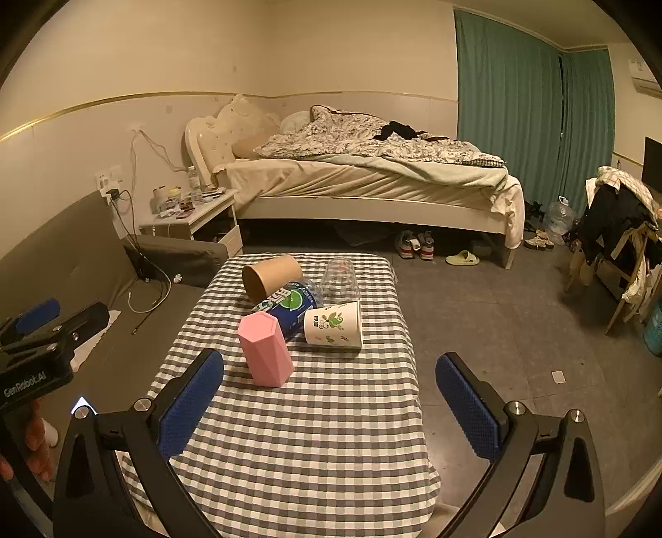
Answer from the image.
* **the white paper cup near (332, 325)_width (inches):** 2.2
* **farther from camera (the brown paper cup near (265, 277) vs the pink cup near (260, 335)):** brown paper cup
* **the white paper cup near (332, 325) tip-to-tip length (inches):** 3.2
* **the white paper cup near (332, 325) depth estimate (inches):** 13.8
